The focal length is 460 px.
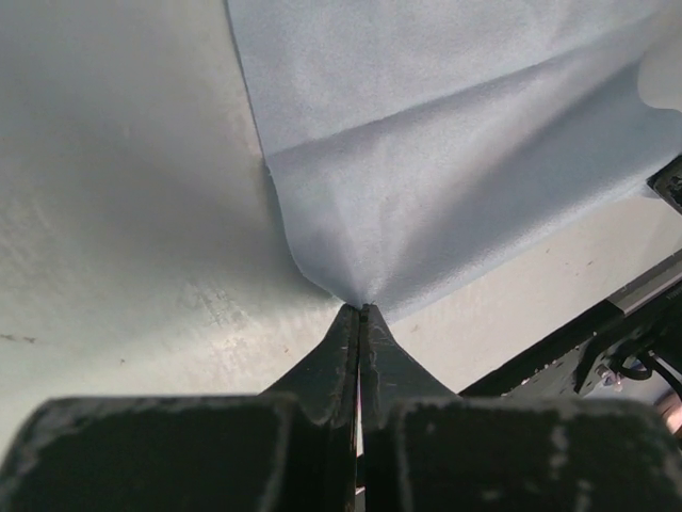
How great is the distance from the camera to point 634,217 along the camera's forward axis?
0.771 feet

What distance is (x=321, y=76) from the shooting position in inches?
4.07

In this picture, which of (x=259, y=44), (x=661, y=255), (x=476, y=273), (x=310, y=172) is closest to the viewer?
(x=259, y=44)

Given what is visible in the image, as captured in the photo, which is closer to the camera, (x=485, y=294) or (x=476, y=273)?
(x=476, y=273)

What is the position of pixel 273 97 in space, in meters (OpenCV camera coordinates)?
(-0.015, -0.035, 0.101)

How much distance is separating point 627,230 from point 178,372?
0.769ft

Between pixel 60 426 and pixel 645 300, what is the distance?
1.258 feet

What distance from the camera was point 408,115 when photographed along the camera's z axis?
124 millimetres

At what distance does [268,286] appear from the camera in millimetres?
135

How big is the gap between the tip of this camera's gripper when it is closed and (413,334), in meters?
0.05

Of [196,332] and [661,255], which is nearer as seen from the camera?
[196,332]

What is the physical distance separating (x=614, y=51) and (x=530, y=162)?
0.04 meters

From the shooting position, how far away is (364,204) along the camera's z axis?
0.439 feet

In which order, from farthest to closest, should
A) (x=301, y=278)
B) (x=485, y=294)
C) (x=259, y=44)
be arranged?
(x=485, y=294)
(x=301, y=278)
(x=259, y=44)

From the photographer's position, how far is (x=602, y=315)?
314 millimetres

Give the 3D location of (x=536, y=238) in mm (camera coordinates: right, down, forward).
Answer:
(76, -7, 174)

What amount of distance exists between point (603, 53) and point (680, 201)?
57mm

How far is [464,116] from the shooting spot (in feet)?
0.44

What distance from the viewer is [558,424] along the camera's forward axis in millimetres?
31

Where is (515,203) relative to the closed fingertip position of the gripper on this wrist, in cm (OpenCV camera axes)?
(5.6, -3.7, 1.2)

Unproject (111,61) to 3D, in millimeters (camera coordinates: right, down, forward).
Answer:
(-41, -34, 83)

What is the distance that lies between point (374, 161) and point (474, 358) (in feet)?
0.51

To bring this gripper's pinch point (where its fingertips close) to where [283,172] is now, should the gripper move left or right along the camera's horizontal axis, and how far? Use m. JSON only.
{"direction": "left", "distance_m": 0.020}

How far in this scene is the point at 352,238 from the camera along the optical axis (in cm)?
13.9

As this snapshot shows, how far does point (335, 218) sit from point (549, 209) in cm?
8.7

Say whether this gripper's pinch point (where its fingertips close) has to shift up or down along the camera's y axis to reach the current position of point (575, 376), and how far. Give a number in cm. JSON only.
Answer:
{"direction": "down", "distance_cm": 7.7}

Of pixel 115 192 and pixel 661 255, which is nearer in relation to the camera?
pixel 115 192
